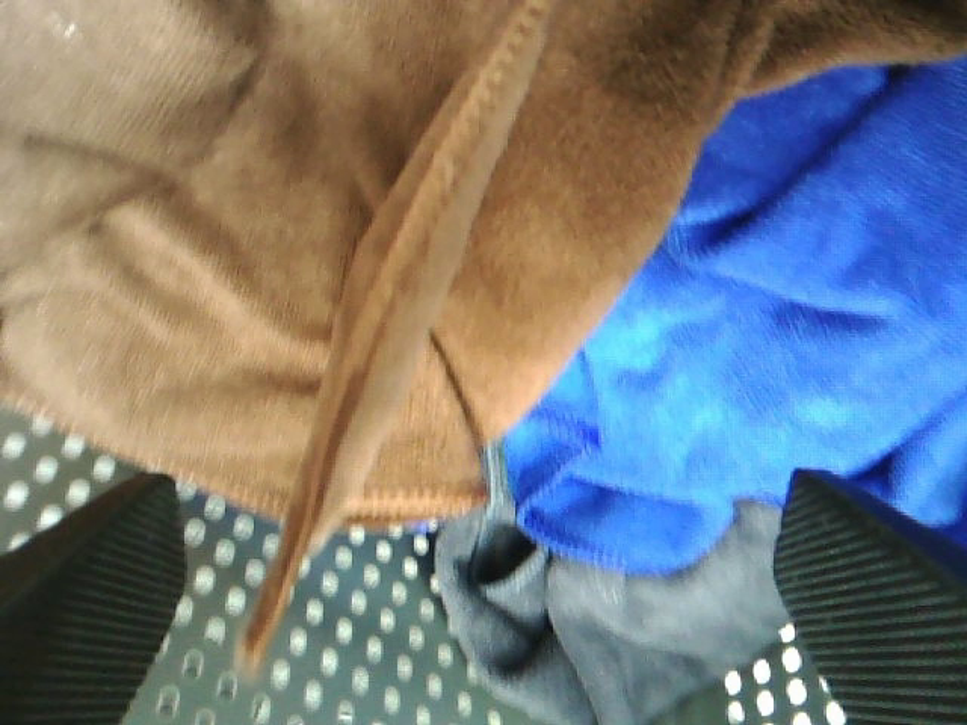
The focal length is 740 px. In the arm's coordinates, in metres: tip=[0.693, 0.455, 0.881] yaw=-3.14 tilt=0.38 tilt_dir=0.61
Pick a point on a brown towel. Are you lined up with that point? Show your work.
Brown towel: pixel (228, 227)
Going straight down, the gripper lands at: (552, 350)
Gap right in the image ≈ -0.081 m
Gap up in the image ≈ 0.014 m
Image right, in the arm's axes = (cos(yaw), sin(yaw)) = (cos(-3.14), sin(-3.14)) = (-1.000, -0.002)
Image up, in the arm's axes = (-sin(yaw), cos(yaw)) = (0.002, -1.000)
Move = gap right * image right + gap up * image up = -0.081 * (-1.000, -0.002) + 0.014 * (0.002, -1.000) = (0.081, -0.014) m
Goal = tip + move = (0.693, 0.455) + (0.081, -0.014) = (0.774, 0.441) m
Distance to move = sqrt(0.081^2 + (-0.014)^2) = 0.082 m
Lined up (within 0.02 m)? 0.082 >= 0.02, so no
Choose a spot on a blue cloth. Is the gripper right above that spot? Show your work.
Blue cloth: pixel (756, 334)
Going straight down, the gripper lands at: (552, 350)
Gap right in the image ≈ 0.042 m
Gap up in the image ≈ 0.003 m
Image right, in the arm's axes = (cos(yaw), sin(yaw)) = (cos(-3.14), sin(-3.14)) = (-1.000, -0.002)
Image up, in the arm's axes = (-sin(yaw), cos(yaw)) = (0.002, -1.000)
Move = gap right * image right + gap up * image up = 0.042 * (-1.000, -0.002) + 0.003 * (0.002, -1.000) = (-0.042, -0.003) m
Goal = tip + move = (0.693, 0.455) + (-0.042, -0.003) = (0.651, 0.452) m
Distance to move = sqrt((-0.042)^2 + (-0.003)^2) = 0.042 m
Lined up (within 0.02 m)? 0.042 >= 0.02, so no
